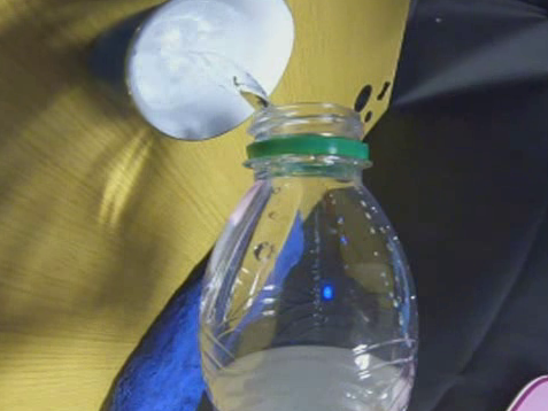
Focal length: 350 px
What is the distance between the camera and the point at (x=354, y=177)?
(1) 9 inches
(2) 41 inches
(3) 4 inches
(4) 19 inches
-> (3)
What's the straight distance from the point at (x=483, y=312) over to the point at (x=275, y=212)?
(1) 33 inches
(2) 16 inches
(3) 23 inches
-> (2)
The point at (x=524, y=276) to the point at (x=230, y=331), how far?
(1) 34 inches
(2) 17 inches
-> (2)
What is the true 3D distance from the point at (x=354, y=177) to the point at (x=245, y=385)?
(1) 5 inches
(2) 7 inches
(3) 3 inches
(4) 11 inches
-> (3)
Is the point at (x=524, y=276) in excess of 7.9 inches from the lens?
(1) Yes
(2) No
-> (1)
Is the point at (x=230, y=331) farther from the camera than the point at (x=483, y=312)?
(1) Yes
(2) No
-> (2)
